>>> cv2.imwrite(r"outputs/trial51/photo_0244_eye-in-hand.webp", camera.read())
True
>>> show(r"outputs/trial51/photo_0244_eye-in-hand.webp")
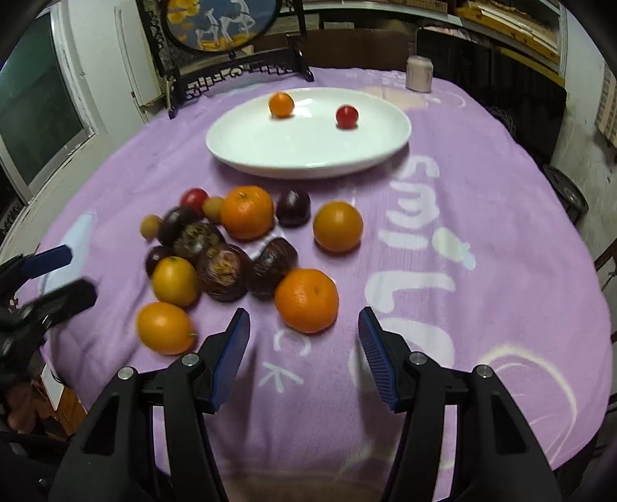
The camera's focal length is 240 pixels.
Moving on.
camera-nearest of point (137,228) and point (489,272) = point (489,272)
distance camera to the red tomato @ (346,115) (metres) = 0.27
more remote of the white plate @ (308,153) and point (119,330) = white plate @ (308,153)
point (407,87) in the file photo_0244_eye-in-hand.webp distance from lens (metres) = 0.44
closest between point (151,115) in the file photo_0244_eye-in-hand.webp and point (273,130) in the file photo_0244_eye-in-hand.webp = point (273,130) in the file photo_0244_eye-in-hand.webp
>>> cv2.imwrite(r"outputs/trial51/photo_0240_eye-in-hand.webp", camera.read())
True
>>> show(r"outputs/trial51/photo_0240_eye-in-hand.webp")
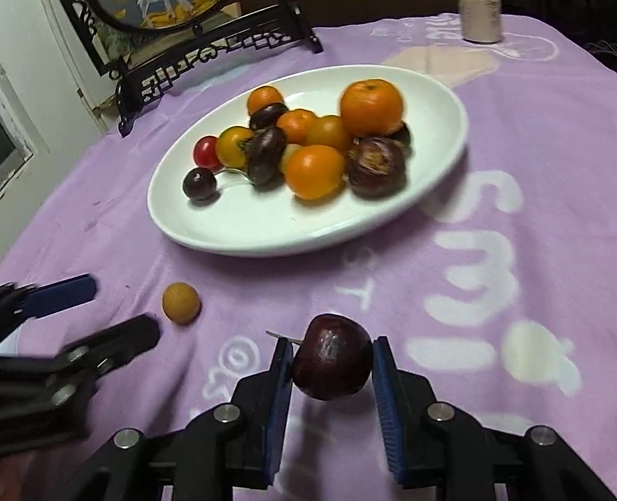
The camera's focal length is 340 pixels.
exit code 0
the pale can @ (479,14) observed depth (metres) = 0.36
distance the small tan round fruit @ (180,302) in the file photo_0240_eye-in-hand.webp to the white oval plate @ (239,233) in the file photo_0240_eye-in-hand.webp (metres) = 0.07
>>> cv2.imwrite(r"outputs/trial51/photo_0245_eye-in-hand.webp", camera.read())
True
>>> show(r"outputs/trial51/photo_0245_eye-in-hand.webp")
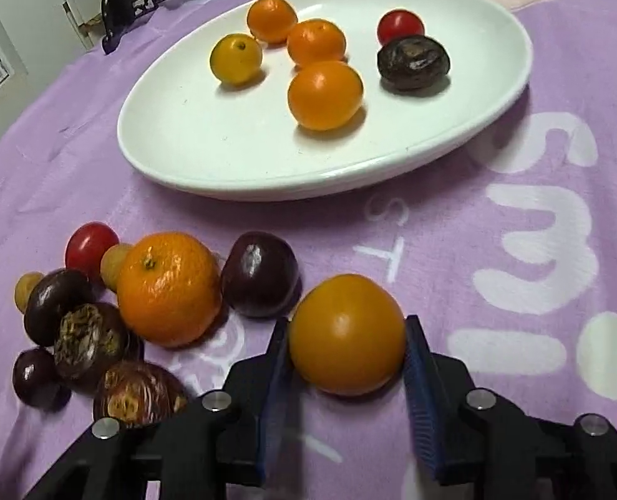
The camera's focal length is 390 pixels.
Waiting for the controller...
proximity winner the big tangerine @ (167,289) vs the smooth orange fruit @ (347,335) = smooth orange fruit
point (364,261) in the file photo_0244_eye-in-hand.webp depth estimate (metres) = 0.17
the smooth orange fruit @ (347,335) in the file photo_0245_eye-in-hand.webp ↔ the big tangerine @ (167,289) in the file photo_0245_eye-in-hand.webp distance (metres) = 0.07
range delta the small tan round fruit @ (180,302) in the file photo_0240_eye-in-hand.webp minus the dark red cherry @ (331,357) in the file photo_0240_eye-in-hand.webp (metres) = 0.08
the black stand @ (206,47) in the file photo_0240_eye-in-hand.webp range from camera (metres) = 0.54
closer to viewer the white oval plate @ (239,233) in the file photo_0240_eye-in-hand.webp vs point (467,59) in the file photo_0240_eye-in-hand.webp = white oval plate @ (239,233) in the file photo_0240_eye-in-hand.webp
